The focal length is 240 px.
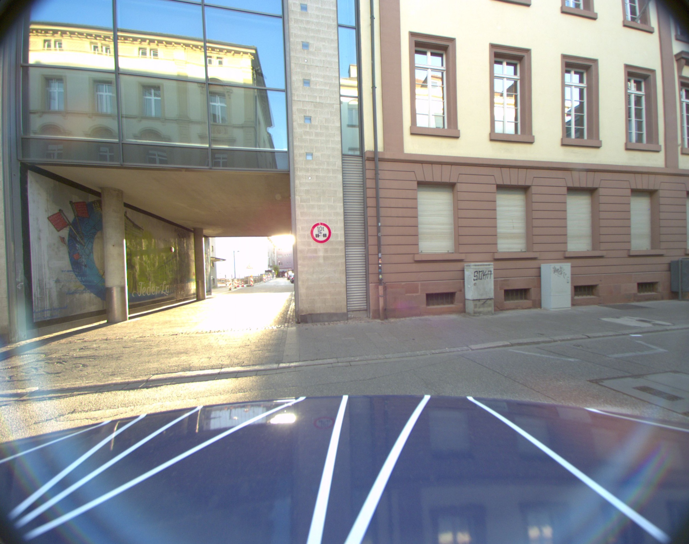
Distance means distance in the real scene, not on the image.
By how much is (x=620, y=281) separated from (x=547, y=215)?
145 inches

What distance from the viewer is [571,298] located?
8059 mm

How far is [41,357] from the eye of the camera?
4970mm

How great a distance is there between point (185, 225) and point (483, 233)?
46.0 ft

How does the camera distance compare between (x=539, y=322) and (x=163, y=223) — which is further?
(x=163, y=223)

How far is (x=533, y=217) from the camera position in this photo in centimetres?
781

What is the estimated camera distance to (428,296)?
7.08 m

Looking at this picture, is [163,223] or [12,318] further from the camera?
[163,223]

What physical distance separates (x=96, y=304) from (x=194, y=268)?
6.56 metres

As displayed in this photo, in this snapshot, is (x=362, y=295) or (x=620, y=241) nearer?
(x=362, y=295)

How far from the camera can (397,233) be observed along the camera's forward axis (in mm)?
6954

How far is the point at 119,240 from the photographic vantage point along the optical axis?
7679 millimetres

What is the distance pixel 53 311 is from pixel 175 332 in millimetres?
3047

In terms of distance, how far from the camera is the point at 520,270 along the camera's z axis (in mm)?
7726

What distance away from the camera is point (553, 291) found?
24.6 ft

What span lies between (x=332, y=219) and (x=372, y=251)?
1.41 meters

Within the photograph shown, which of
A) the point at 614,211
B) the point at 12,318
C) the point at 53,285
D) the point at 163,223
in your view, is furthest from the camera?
the point at 163,223

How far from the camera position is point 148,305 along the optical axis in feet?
33.7

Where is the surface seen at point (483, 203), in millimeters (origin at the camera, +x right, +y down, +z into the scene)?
(4240, -2188, 7461)

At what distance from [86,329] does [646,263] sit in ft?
61.7

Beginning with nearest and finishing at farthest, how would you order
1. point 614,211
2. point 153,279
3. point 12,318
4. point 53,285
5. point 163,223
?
point 12,318 → point 53,285 → point 614,211 → point 153,279 → point 163,223

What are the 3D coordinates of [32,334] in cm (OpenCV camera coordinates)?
(-751, 143, 579)

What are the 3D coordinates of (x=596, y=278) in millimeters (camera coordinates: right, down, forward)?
(8497, 140, 8201)
